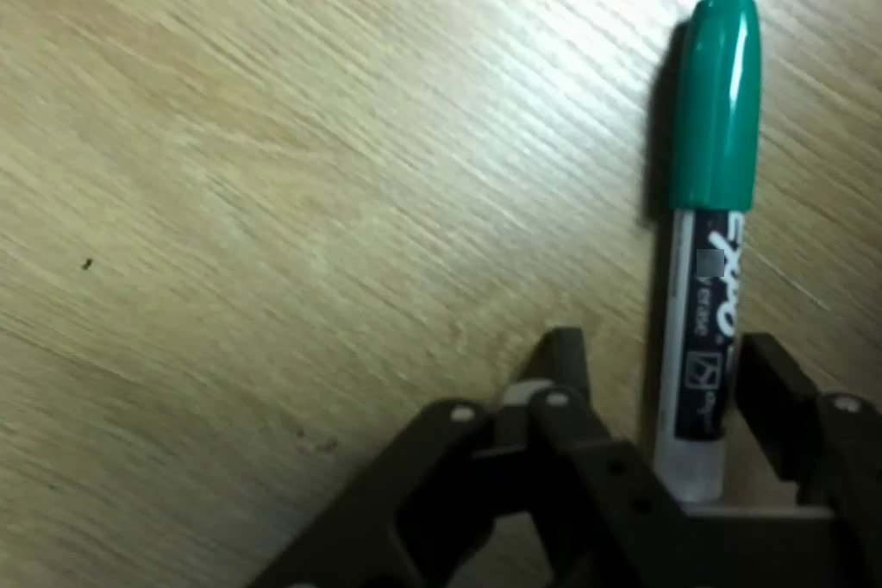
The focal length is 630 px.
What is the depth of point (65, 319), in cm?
16.1
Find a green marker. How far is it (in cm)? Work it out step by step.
Position in the image: (721, 61)
Endpoints: (673, 248), (740, 252)
Size in pixels = √((740 - 673)² + (252 - 248)²) = 67 px
True size ≈ 1.7 cm
Distance = focal length · true size / size in pixels = 630 · 1.7 / 67 = 16.0 cm
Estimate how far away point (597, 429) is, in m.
0.11
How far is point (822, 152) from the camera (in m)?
0.18
